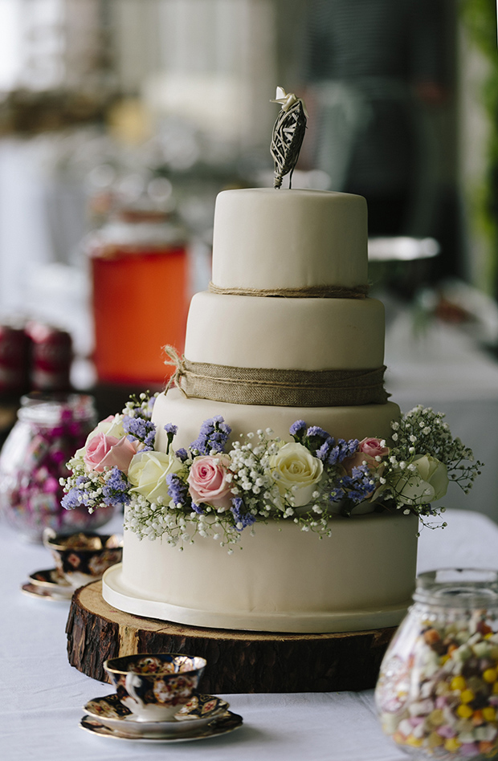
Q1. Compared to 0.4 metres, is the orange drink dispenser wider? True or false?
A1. False

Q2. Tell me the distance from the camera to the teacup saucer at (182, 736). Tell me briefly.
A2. Roughly 1.30 metres.

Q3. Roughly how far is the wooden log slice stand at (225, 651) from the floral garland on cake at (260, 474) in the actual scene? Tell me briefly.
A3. I'd say 0.17 metres.

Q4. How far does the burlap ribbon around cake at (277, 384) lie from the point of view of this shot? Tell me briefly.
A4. Estimated at 1.45 metres.

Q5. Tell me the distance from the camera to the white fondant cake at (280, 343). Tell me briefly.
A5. Maybe 1.45 metres.

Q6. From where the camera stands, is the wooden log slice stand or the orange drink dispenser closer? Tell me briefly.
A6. That's the wooden log slice stand.

